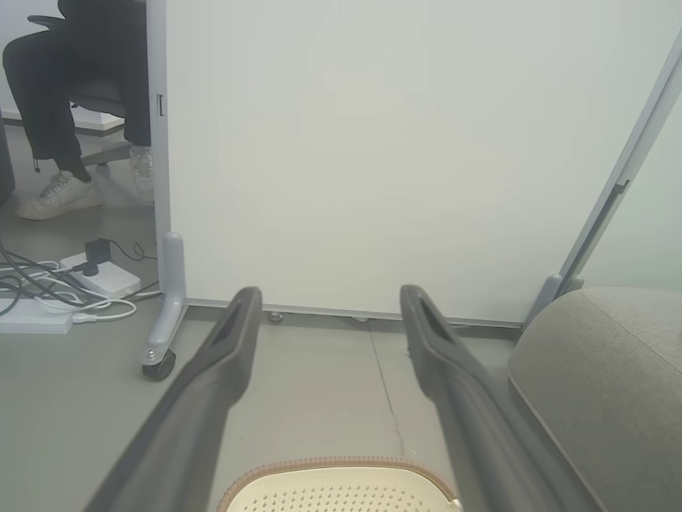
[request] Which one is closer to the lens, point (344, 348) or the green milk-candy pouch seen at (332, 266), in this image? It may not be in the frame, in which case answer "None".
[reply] None
[request] Please compute the straight-line distance between point (74, 233) and the grey seat seen at (629, 383). Roughly is fine. It may not be in the frame, in which case answer "None".
[reply] 1.43 meters
